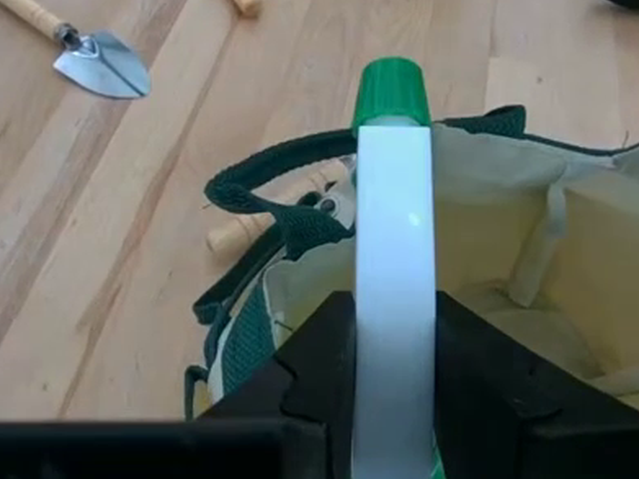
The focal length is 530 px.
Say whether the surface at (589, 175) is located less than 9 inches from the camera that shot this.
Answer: yes
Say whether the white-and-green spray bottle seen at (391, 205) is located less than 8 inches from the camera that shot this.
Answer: yes
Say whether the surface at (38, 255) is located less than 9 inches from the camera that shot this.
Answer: no
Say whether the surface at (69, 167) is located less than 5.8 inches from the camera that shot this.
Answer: no
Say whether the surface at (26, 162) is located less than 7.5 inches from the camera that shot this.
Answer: no
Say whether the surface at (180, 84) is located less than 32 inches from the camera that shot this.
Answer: yes
